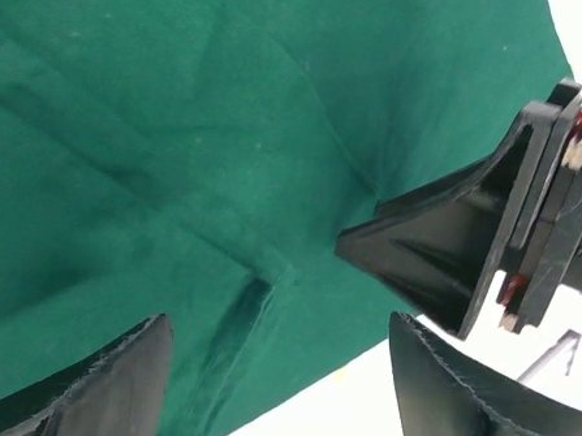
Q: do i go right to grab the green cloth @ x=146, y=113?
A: No.
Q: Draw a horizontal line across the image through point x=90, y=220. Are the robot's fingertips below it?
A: Yes.
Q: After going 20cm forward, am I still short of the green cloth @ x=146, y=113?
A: No.
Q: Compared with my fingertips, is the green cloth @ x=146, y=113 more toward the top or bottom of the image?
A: Top.
